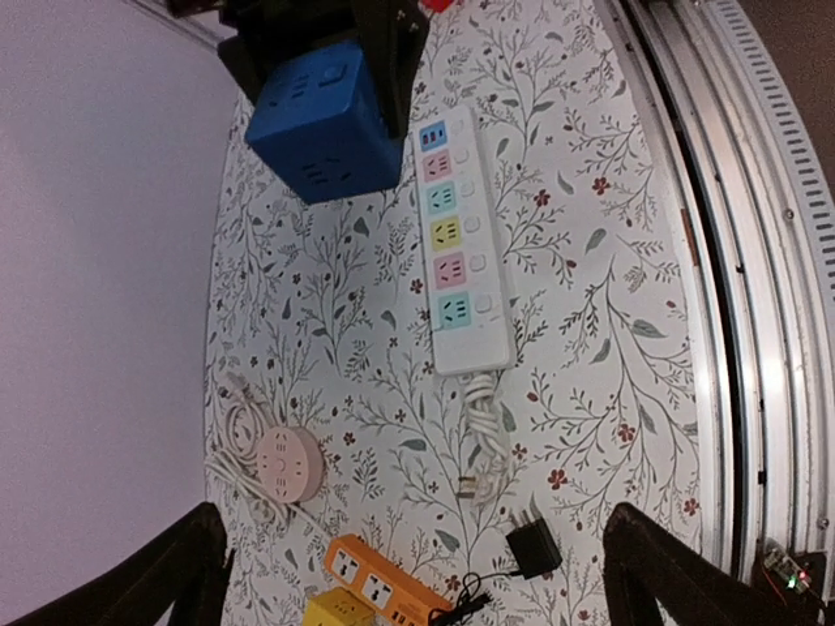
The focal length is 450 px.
Q: With scissors working up from the picture's bottom, which of the orange rectangular power strip or the blue cube at (317, 129) do they reach first?
A: the orange rectangular power strip
Q: If the blue cube at (317, 129) and the orange rectangular power strip were towed in a line straight toward the camera, would the blue cube at (317, 129) be in front?
A: yes
Q: If the camera focused exactly on the blue cube at (317, 129), would the orange rectangular power strip be blurred because it lies behind the focus or in front of the focus?
A: behind the focus
Q: If the blue cube at (317, 129) slid straight toward the gripper, which way would it move across this image, left or right?
A: right
